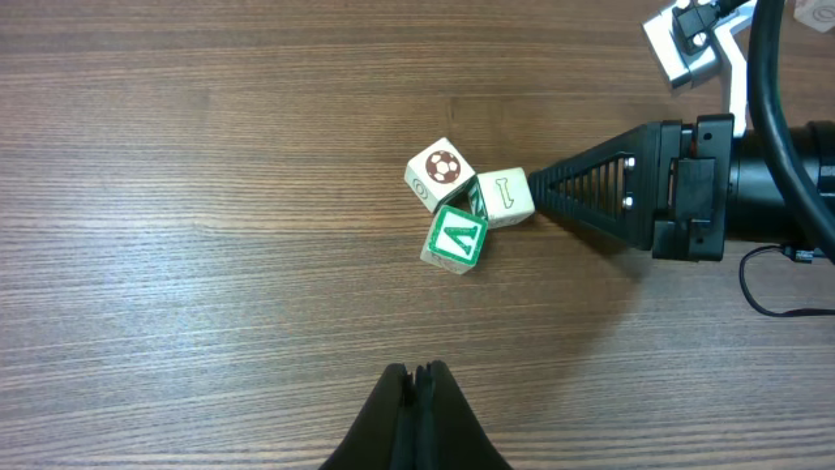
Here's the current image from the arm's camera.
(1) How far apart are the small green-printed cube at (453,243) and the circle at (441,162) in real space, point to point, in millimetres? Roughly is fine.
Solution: 50
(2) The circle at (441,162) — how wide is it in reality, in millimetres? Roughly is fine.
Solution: 21
